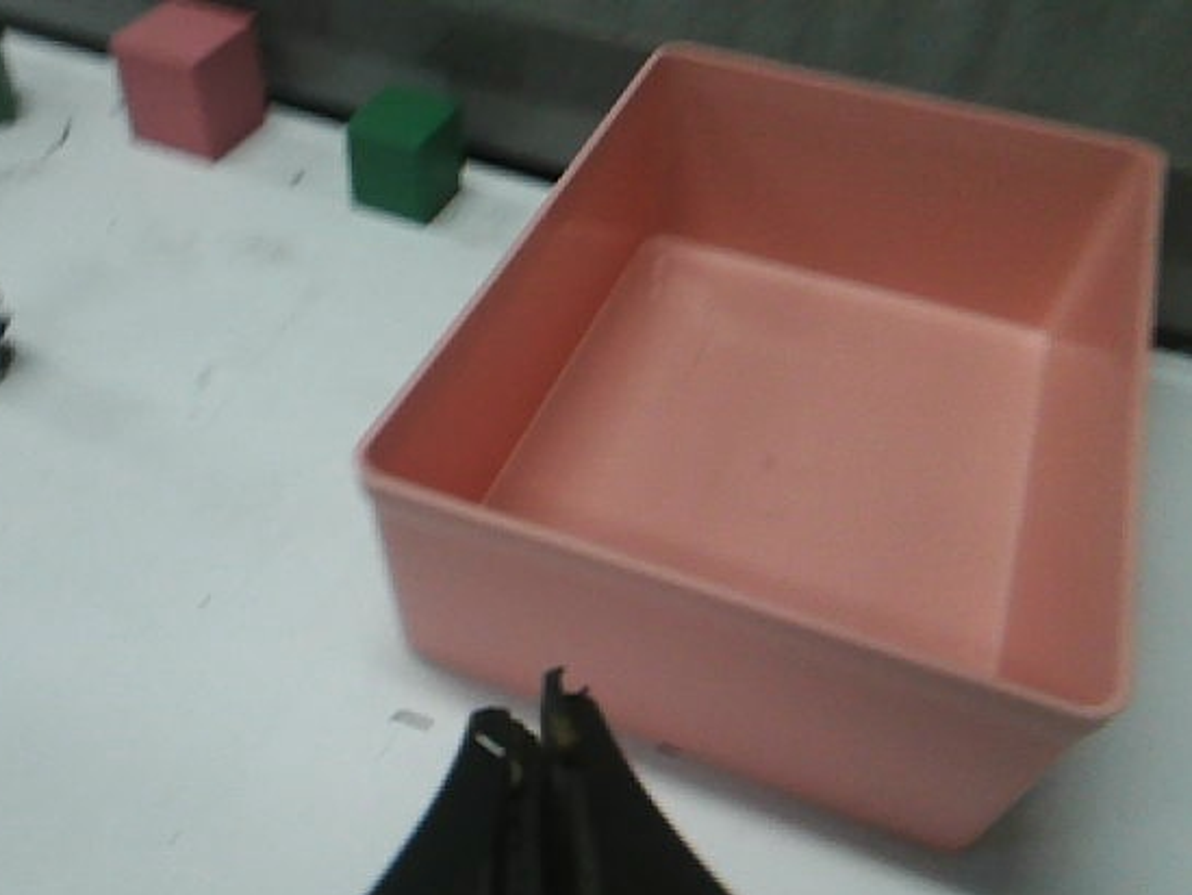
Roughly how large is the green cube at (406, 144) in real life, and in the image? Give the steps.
Actual span ≈ 7.0 cm
Edges: (406, 90), (406, 216)
Span in pixels = 216 − 90 = 126 px
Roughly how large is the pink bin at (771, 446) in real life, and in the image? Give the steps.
Actual span ≈ 23.5 cm
Edges: (428, 363), (1137, 515)
Span in pixels = √((1137 − 428)² + (515 − 363)²) = 725 px
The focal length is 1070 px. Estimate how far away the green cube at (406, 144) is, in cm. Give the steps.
Depth = focal length × actual span ÷ span in pixels = 1070 × 7.0 ÷ 126 = 59.4 cm
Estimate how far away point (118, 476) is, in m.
0.477
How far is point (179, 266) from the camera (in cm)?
58.6
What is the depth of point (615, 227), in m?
0.538
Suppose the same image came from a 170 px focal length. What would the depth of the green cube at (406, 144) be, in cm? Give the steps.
Depth = focal length × actual span ÷ span in pixels = 170 × 7.0 ÷ 126 = 9.4 cm
